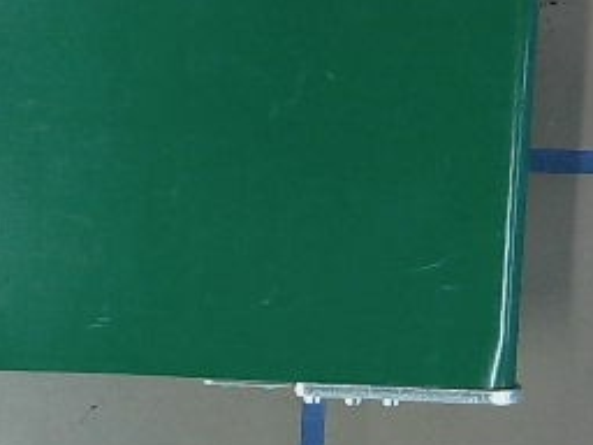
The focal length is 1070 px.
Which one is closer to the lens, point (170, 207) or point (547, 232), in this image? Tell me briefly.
It's point (170, 207).
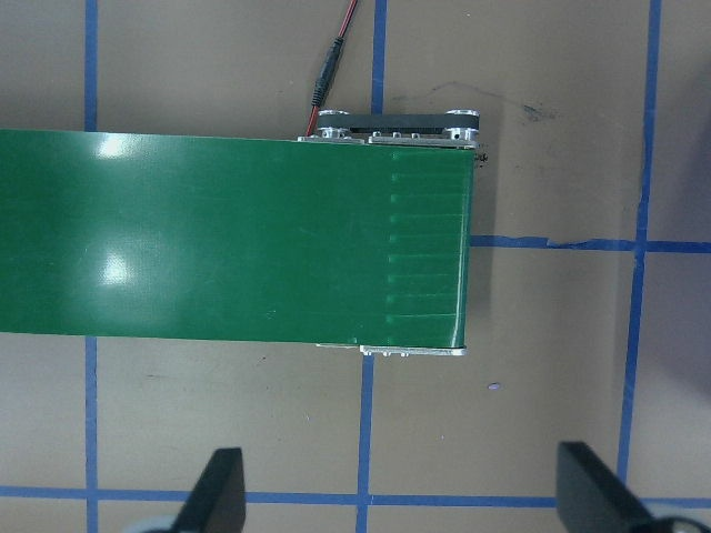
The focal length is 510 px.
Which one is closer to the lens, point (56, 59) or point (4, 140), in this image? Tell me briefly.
It's point (4, 140).
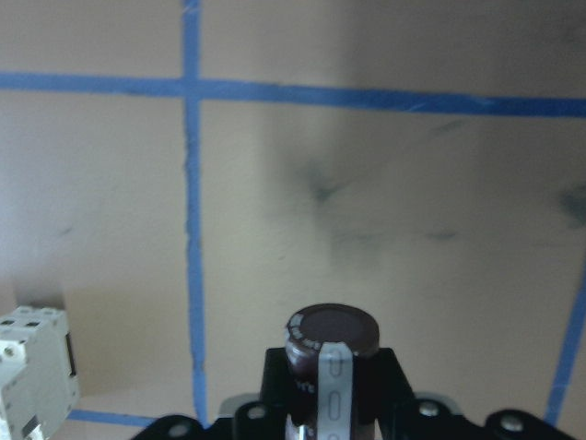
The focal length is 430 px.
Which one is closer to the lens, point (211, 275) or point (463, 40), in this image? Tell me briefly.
It's point (463, 40).
